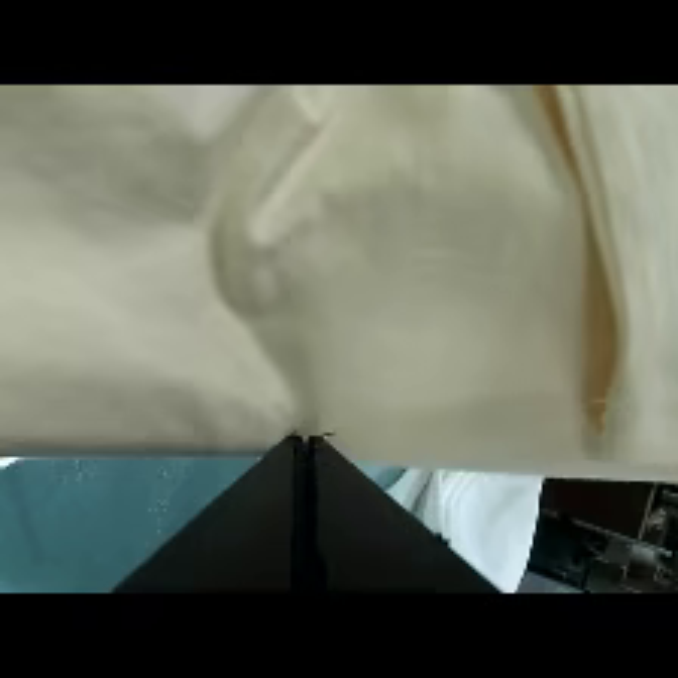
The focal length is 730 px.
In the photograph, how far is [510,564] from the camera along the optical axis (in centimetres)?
47.6
